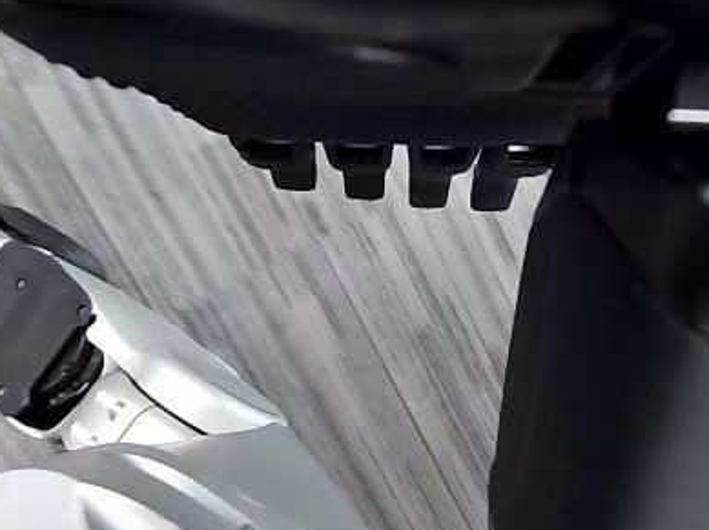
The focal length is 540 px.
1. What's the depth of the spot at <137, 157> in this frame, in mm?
585 millimeters from the camera.
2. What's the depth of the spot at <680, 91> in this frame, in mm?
47 millimeters from the camera.
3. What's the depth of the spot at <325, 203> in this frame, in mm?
652 millimeters from the camera.
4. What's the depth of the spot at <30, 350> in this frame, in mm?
326 millimeters from the camera.
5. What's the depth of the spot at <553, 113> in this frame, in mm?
62 millimeters from the camera.
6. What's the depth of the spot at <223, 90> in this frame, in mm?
65 millimeters from the camera.
